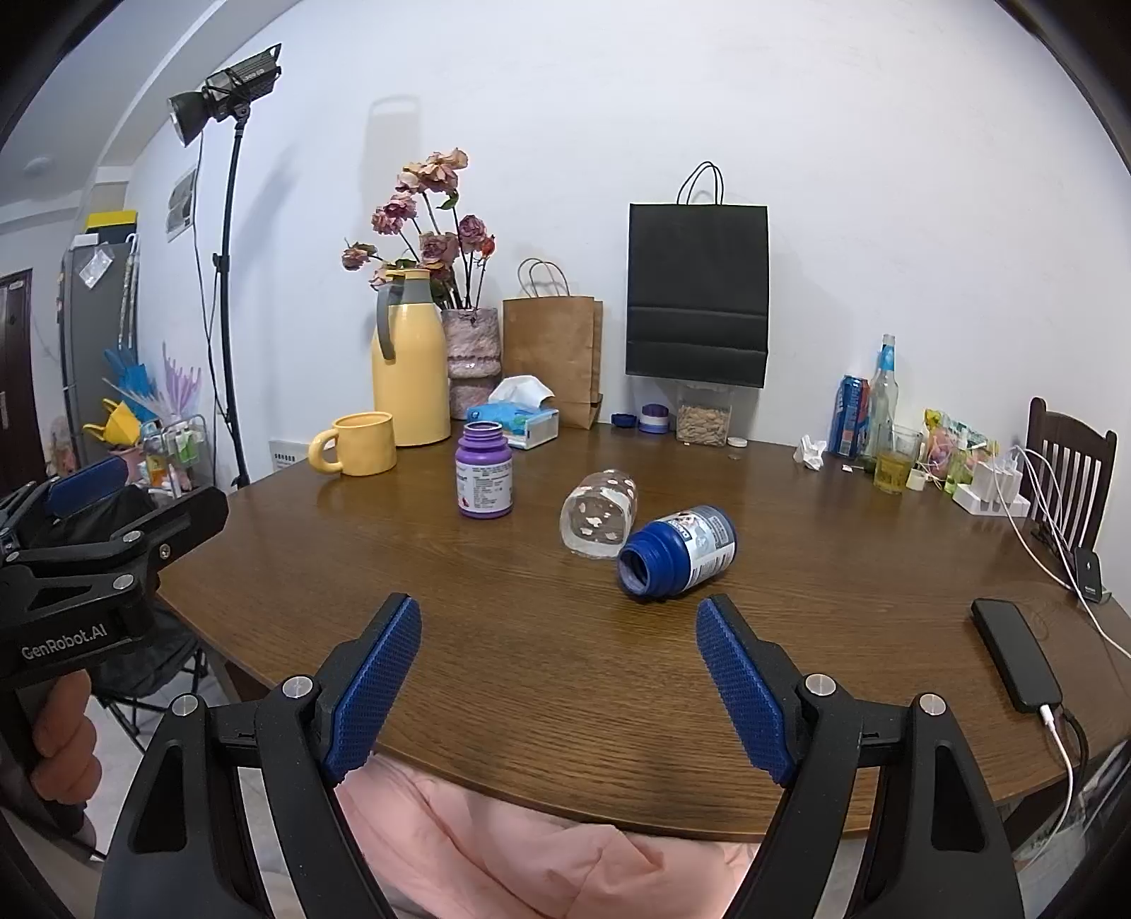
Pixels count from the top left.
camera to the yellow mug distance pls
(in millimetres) 571mm.
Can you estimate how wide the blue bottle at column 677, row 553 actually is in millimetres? 63mm.
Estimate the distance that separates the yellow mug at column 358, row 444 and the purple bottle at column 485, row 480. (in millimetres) 243mm.
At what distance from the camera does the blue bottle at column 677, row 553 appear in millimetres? 321mm.
